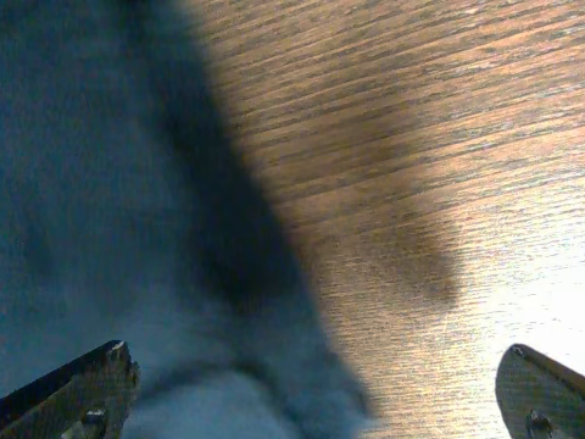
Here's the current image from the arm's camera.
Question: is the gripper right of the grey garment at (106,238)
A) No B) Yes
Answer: B

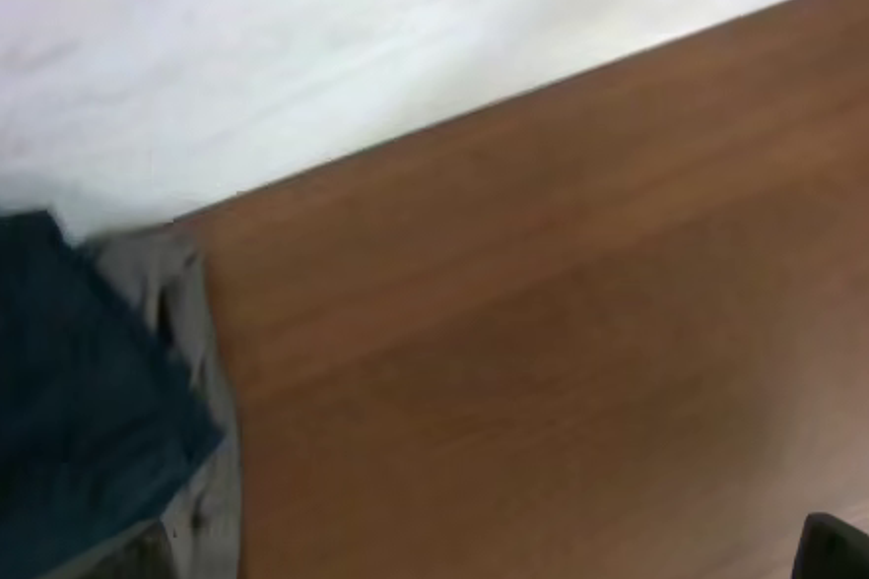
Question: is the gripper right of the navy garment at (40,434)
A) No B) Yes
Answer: B

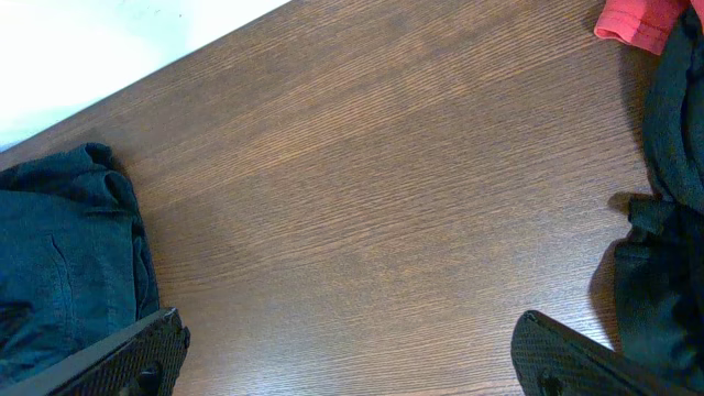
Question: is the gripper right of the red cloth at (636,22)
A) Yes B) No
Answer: B

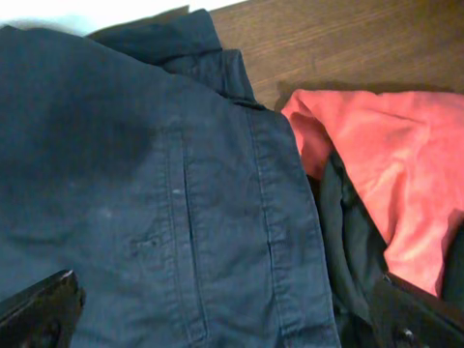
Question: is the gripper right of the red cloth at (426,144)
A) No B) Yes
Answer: A

